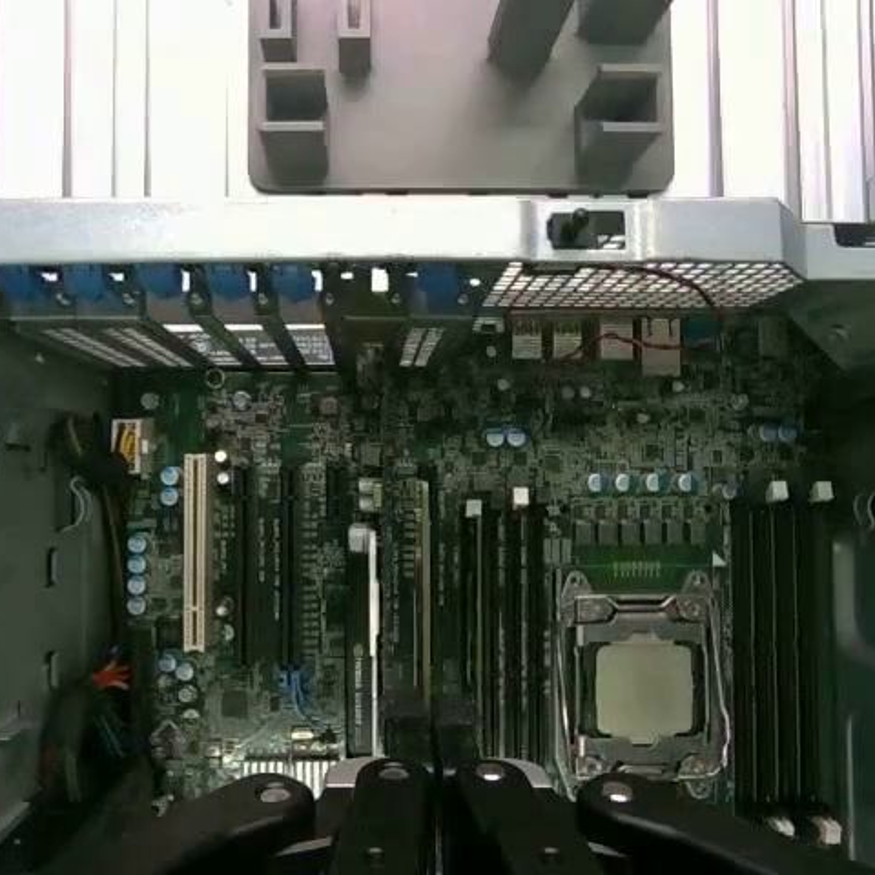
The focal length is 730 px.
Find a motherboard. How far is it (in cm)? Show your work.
Position in the image: (483, 538)
Endpoints: (127, 566), (734, 561)
Size in the image = √((734 − 127)² + (566 − 561)²) = 607 px
True size ≈ 27.3 cm
Depth = focal length × true size / size in the image = 730 × 27.3 / 607 = 32.8 cm
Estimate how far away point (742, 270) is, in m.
0.20
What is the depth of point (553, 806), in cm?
10.3
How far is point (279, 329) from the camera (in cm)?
24.2
